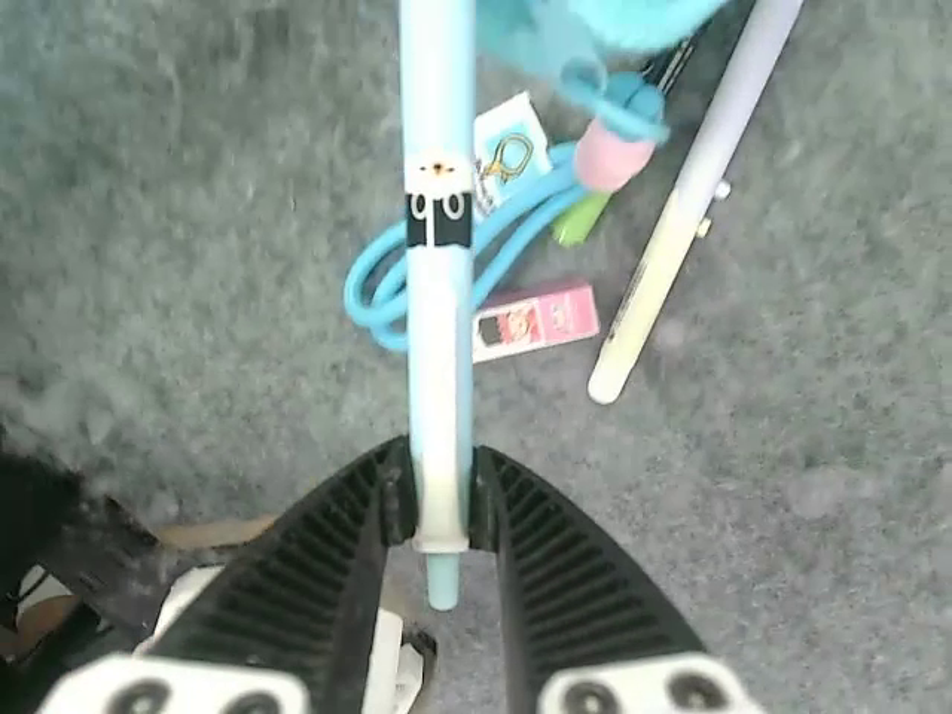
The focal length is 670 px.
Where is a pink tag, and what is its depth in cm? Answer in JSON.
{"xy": [536, 316], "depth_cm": 20.8}
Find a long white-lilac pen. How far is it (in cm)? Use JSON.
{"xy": [684, 223], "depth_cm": 20.6}
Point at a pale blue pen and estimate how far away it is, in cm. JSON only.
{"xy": [439, 298], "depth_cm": 11.8}
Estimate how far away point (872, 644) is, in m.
0.278
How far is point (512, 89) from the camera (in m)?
0.199
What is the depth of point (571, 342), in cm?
22.8
